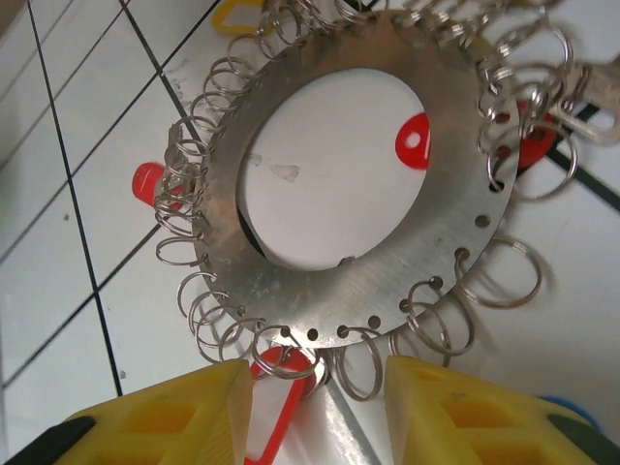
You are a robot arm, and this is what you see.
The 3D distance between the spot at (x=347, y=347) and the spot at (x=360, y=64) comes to eleven centimetres.
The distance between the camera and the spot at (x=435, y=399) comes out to seven centimetres.
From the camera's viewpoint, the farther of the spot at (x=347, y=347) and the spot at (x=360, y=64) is the spot at (x=360, y=64).
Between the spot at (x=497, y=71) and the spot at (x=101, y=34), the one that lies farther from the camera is the spot at (x=101, y=34).
